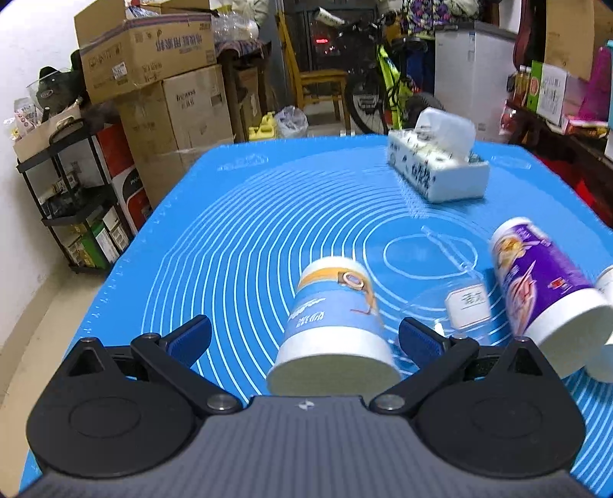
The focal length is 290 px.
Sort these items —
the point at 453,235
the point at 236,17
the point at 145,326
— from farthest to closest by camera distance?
the point at 236,17 → the point at 453,235 → the point at 145,326

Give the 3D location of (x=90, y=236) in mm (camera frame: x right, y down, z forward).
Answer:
(-747, -47, 782)

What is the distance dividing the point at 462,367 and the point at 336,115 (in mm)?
2349

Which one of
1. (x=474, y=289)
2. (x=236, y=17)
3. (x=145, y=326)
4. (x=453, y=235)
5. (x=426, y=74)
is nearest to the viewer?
(x=474, y=289)

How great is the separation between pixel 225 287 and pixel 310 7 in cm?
307.2

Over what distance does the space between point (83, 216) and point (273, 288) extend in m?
0.885

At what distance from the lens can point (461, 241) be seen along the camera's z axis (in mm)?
259

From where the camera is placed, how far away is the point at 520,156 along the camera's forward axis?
42.3 cm

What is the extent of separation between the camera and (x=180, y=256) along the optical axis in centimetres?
27.7

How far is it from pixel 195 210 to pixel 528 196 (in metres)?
0.461

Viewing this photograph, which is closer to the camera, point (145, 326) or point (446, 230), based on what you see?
point (145, 326)

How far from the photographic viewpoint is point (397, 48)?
76.0 cm

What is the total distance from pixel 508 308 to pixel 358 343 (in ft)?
0.420

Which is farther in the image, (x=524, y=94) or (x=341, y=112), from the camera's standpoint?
(x=341, y=112)

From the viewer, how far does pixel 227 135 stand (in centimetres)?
111.1

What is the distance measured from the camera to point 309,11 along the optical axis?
210.0 cm

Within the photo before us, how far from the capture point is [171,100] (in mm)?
731

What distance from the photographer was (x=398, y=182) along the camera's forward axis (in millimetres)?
355

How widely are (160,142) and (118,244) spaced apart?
1.383ft

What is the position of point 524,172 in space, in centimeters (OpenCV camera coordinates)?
(37.2, -13.4, 37.3)

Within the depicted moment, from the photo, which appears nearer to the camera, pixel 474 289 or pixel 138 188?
pixel 474 289

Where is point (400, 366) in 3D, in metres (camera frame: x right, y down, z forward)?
(0.061, 0.075, 0.169)

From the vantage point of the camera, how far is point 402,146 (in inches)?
13.65
